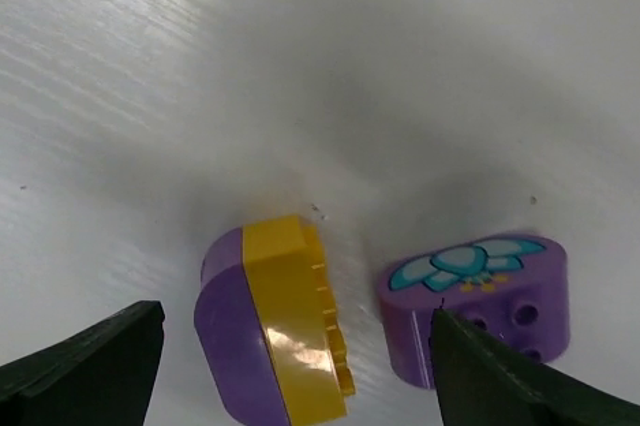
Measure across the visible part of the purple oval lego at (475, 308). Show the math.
Real size: about 5.9 cm
Endpoints: (386, 329), (568, 288)
Size in pixels = sqrt((568 - 386)^2 + (329 - 288)^2) = 187 px
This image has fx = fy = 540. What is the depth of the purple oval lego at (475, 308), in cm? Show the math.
Distance = focal length * real size / size in pixels = 540 * 5.9 / 187 = 17.0 cm
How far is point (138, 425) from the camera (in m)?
0.134
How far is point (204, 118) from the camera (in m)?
0.168
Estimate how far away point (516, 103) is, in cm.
17.9
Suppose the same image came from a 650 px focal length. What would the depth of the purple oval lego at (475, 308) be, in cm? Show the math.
Distance = focal length * real size / size in pixels = 650 * 5.9 / 187 = 20.5 cm
